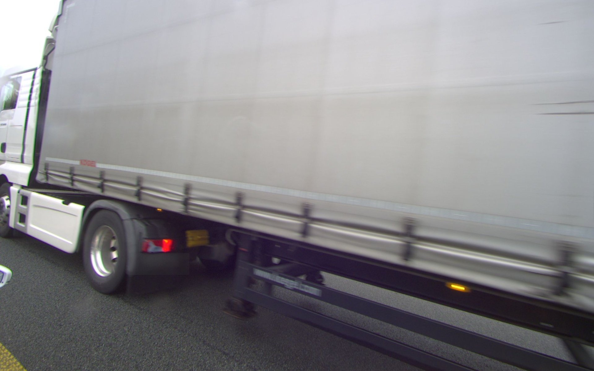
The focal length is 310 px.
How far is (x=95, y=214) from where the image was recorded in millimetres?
3990

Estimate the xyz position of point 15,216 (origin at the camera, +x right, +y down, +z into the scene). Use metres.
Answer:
(-4.97, 0.39, 5.35)

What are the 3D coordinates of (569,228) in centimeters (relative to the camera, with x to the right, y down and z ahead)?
(127, 16, 143)

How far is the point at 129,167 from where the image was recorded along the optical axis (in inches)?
135

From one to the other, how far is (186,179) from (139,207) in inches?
44.1

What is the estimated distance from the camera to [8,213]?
5.29m

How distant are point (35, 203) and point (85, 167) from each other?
1527 millimetres

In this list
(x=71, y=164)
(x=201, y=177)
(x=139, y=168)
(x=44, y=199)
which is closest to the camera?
(x=201, y=177)

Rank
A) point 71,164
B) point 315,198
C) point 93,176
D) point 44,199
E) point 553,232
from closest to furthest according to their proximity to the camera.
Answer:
point 553,232, point 315,198, point 93,176, point 71,164, point 44,199

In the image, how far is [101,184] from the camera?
3730 mm

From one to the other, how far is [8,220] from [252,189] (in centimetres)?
558

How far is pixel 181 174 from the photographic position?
9.39 feet

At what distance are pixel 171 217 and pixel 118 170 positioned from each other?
0.81 m

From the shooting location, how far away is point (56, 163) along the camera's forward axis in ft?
14.4

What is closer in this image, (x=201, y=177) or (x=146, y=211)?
(x=201, y=177)

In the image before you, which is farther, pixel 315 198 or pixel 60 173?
pixel 60 173

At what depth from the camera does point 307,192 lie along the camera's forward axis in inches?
84.6

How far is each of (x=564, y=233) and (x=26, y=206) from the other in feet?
21.7

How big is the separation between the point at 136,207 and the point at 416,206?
3.05 m

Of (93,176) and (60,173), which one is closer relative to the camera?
(93,176)

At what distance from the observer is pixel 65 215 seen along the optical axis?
4.23 m

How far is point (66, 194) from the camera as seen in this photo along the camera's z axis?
16.8ft

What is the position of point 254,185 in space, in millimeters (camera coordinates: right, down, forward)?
(-342, -60, 2385)
